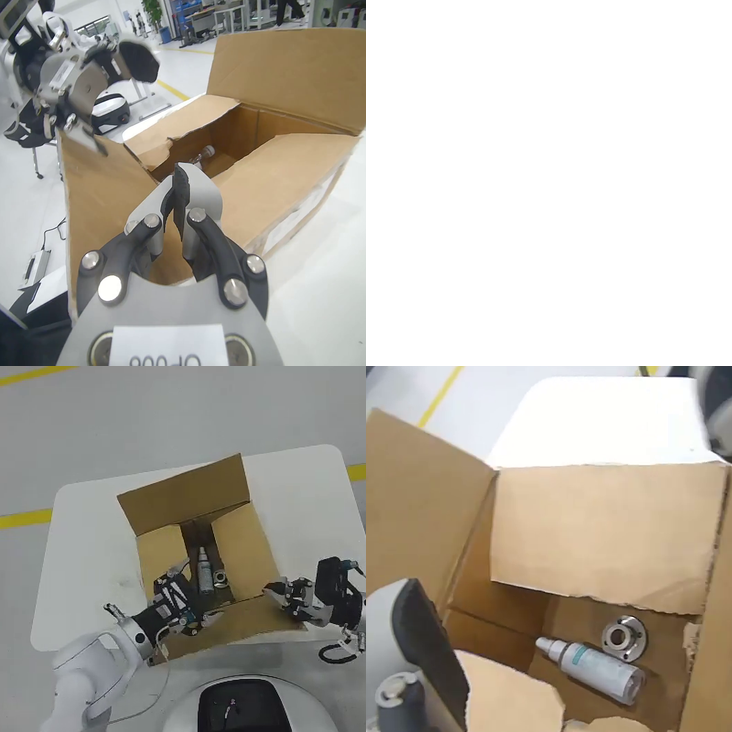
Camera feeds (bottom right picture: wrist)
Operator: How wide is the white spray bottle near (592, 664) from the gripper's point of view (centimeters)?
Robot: 4.0 cm
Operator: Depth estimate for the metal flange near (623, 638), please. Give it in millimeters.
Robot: 383 mm
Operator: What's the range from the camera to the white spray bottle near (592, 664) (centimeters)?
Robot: 36.3 cm
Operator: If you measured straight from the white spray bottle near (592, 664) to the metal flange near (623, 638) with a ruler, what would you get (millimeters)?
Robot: 49 mm
